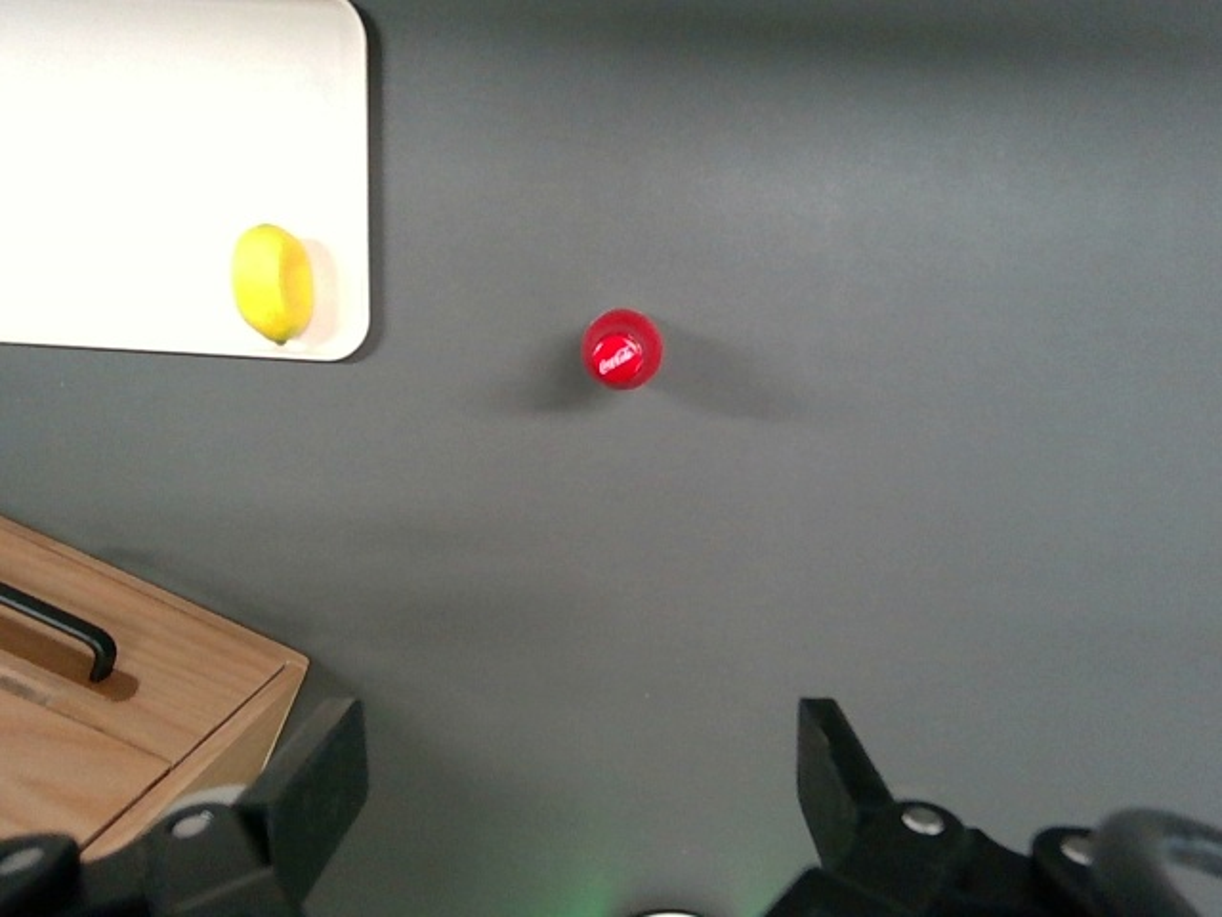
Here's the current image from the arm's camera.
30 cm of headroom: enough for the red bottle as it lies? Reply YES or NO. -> YES
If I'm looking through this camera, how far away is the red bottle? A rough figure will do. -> 44 cm
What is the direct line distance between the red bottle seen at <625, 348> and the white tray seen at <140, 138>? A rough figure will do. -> 42 cm
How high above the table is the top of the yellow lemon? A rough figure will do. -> 5 cm
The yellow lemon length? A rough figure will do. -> 8 cm
